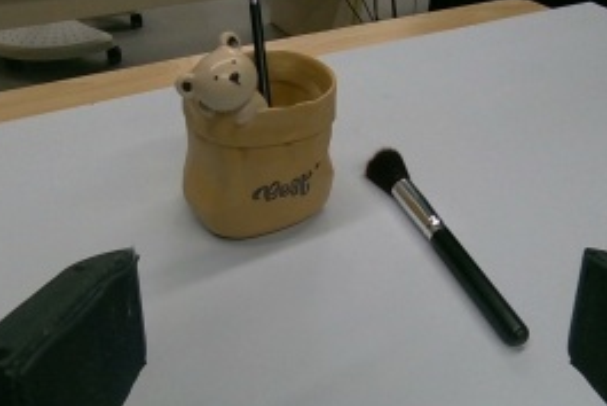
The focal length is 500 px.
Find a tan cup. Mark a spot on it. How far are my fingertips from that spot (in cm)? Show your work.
Where the fingertips would meet: pixel (347, 276), depth: about 11.4 cm
Tan cup: pixel (259, 170), depth: about 24.5 cm
Ahead = object depth - fingertip depth = 24.5 - 11.4 = 13.1 cm
Right of the fingertips: about -3.2 cm
Down from the fingertips: about -4.3 cm
Distance = sqrt(ahead^2 + right^2 + down^2) = sqrt(13.1^2 + (-3.2)^2 + (-4.3)^2) = 14.2 cm
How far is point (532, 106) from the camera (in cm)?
40.7
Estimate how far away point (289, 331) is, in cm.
23.2
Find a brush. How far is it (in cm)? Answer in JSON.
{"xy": [388, 173], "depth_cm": 30.8}
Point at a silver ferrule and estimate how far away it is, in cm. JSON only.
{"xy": [413, 203], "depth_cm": 28.9}
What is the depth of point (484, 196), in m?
0.315
